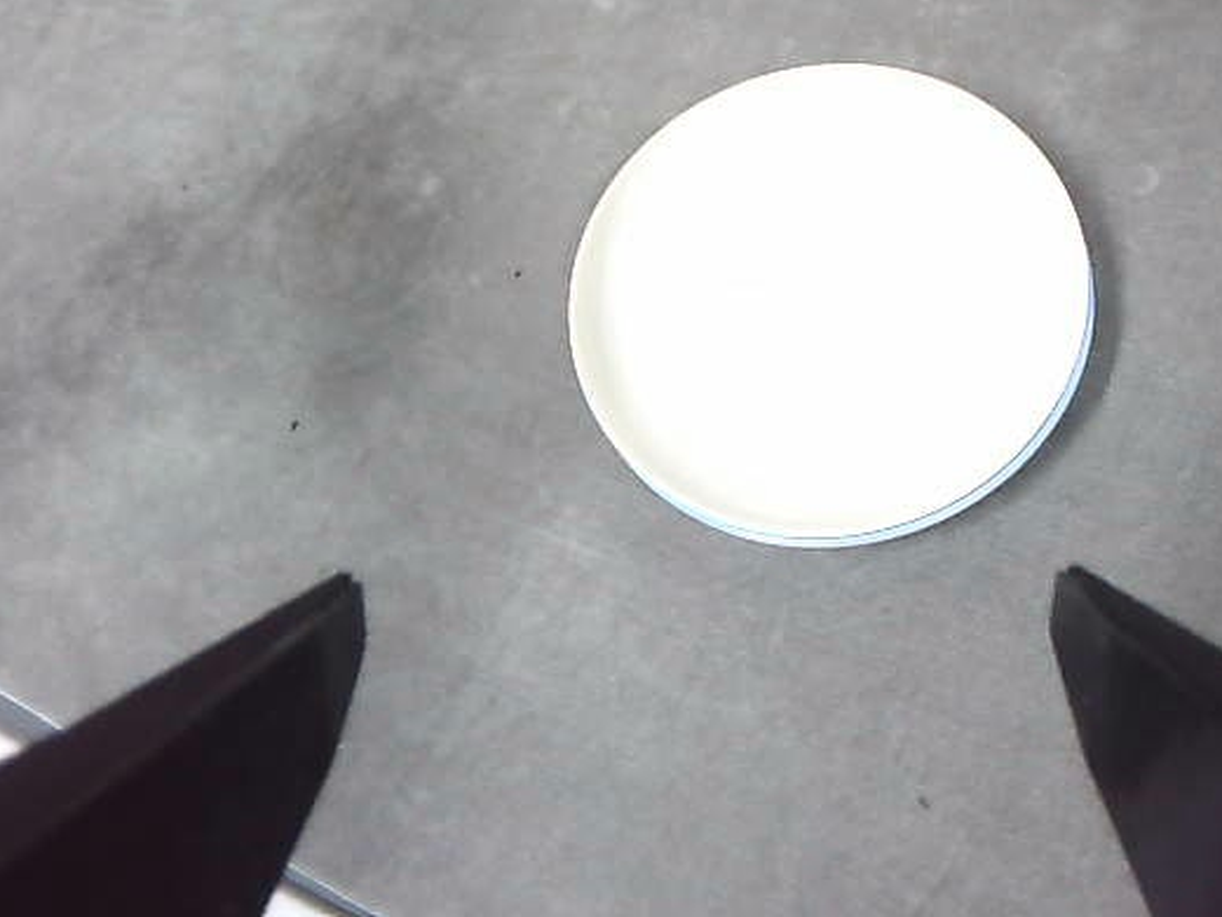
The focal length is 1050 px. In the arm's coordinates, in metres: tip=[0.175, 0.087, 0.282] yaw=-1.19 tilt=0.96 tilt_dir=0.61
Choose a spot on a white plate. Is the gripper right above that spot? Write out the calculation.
White plate: pixel (833, 296)
Spot straight below the gripper: (952, 861)
Offset right in the picture: about -0.024 m
Offset up in the picture: about 0.213 m
Picture right, in the arm's axes = (cos(yaw), sin(yaw)) = (cos(-1.19), sin(-1.19)) = (0.372, -0.928)
Picture up, in the arm's axes = (-sin(yaw), cos(yaw)) = (0.928, 0.372)
Move = offset right * picture right + offset up * picture up = -0.024 * (0.372, -0.928) + 0.213 * (0.928, 0.372) = (0.189, 0.102) m
Target = tip + move = (0.175, 0.087) + (0.189, 0.102) = (0.364, 0.189) m
Length of the move = sqrt(0.189^2 + 0.102^2) = 0.215 m
Lined up (within 0.02 m)? 0.215 >= 0.02, so no
